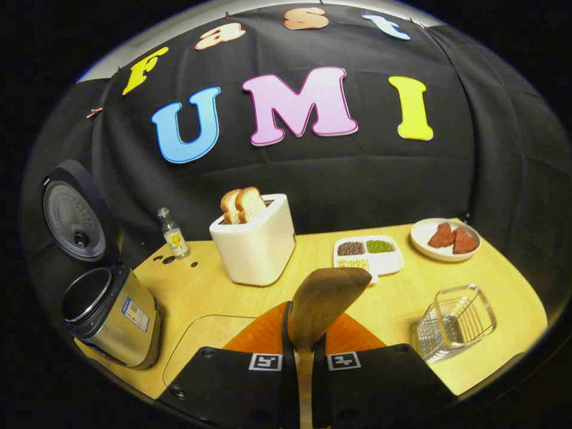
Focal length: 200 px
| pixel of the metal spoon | no metal spoon in view |
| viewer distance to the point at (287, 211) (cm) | 49.1 |
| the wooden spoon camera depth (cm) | 6.9 |
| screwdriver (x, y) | not visible |
